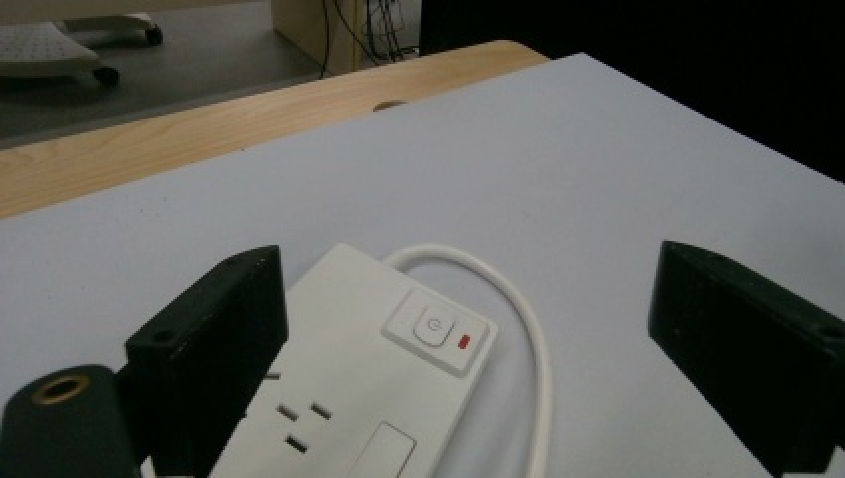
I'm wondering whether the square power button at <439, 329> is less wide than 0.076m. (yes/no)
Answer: Yes.
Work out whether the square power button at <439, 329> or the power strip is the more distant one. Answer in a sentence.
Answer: Of the two, the square power button at <439, 329> and the power strip, the farther is the square power button.
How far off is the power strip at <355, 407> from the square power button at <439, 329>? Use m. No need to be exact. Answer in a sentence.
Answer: distance from the square power button at <439, 329> to the power strip at <355, 407> is roughly 0.04m
